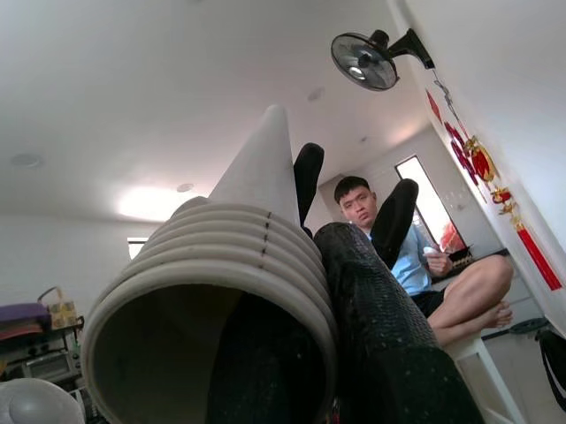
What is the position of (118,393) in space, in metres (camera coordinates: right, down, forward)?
(-0.029, 0.033, 0.064)

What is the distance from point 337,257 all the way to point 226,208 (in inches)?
0.96

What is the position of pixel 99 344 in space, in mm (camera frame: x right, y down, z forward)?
(-31, 23, 60)

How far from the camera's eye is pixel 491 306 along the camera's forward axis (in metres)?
1.09

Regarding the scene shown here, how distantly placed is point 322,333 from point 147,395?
0.04 metres

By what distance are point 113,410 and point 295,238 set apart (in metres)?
0.04

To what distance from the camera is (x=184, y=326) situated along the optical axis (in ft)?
0.27

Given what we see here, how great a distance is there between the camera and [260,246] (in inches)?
2.46

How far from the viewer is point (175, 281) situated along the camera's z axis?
5.6 centimetres

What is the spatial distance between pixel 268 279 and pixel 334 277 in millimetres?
17

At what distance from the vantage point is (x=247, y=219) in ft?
0.23

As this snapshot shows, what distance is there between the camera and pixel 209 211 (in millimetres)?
72

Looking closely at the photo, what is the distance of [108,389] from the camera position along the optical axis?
0.06 m

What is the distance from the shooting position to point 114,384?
2.52 inches

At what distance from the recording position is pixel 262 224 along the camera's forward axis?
7.0cm

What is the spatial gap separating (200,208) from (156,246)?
1.3 cm

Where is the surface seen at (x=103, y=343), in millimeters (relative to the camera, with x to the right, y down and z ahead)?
(-31, 23, 62)
